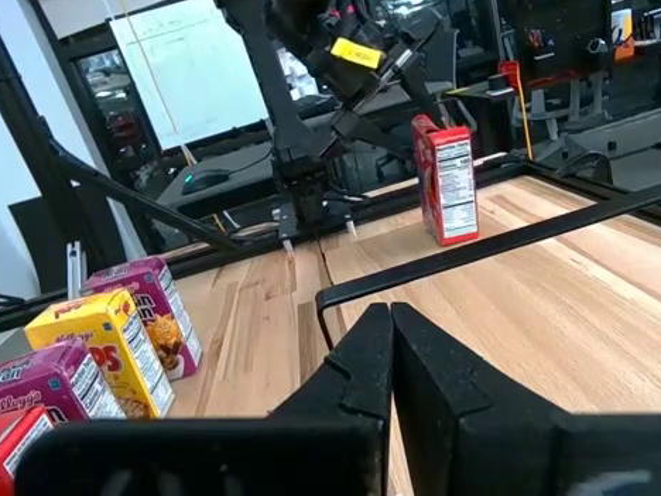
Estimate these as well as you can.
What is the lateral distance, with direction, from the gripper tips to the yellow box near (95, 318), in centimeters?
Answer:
21.4 cm to the left
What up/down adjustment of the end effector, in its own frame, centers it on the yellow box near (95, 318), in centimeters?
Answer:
12.8 cm down
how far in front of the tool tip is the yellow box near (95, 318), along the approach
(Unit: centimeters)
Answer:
about 22.2 cm
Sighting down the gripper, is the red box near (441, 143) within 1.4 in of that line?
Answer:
no
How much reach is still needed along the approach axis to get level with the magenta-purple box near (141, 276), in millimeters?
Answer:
about 294 mm
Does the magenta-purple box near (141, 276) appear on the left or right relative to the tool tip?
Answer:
left
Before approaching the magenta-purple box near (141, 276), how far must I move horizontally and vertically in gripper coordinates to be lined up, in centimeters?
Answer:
20.7 cm to the left, 12.4 cm down
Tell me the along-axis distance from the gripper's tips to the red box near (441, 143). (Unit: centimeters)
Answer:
about 35.7 cm
